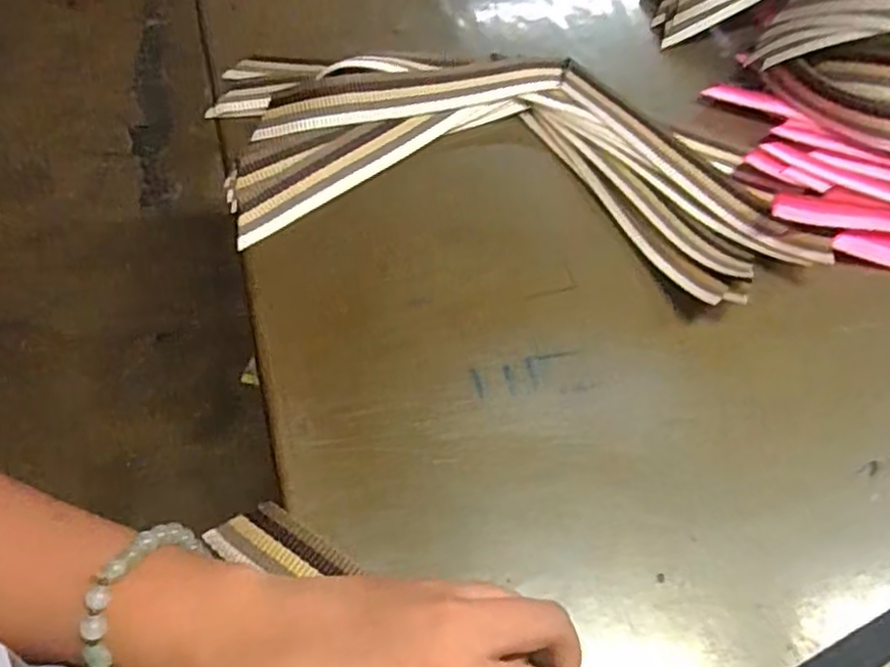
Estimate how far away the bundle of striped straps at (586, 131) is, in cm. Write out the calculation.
Opposite edges: (227, 174), (831, 245)
Physical size ≈ 36.9 cm
Size in the image = √((831 - 227)² + (245 - 174)²) = 608 px
Focal length ≈ 710 px
Distance = focal length × physical size / size in the image = 710 × 36.9 / 608 = 43.1 cm
